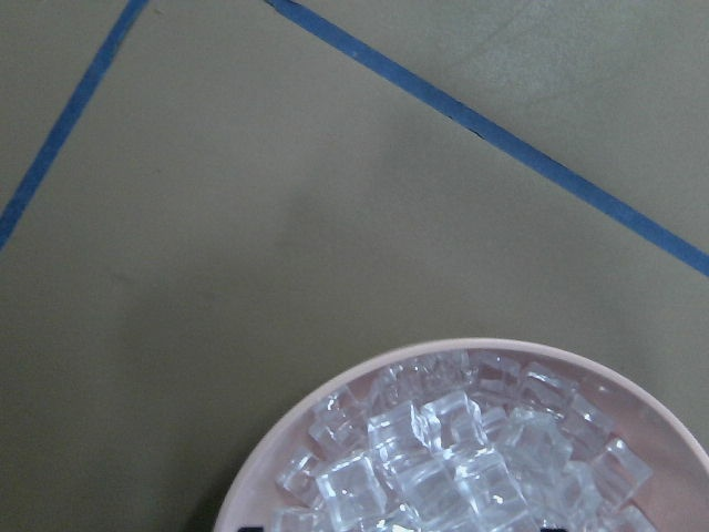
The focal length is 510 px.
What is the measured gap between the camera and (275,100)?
0.275 meters

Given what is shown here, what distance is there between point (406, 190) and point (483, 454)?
0.137 metres

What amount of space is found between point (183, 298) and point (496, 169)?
0.605 feet

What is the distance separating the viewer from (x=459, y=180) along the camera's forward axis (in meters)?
0.276

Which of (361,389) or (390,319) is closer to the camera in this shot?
(361,389)

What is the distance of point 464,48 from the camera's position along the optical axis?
10.70 inches

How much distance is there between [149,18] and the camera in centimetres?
27.3

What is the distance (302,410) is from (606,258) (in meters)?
0.188

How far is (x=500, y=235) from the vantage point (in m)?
0.277

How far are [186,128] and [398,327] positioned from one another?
158mm

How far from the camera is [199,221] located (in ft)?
0.916

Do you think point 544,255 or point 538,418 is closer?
point 538,418

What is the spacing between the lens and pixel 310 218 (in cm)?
27.8

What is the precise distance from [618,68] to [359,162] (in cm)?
14.6

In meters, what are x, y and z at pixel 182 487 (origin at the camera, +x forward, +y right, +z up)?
(0.288, -0.098, -0.126)

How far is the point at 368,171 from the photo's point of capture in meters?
0.276

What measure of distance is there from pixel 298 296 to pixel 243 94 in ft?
0.369

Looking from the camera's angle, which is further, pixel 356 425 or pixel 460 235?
pixel 460 235

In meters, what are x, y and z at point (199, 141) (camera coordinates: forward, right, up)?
(0.277, -0.084, 0.066)

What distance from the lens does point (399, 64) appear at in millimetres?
273

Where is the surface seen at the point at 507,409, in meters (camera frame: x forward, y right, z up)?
(0.229, 0.068, -0.065)
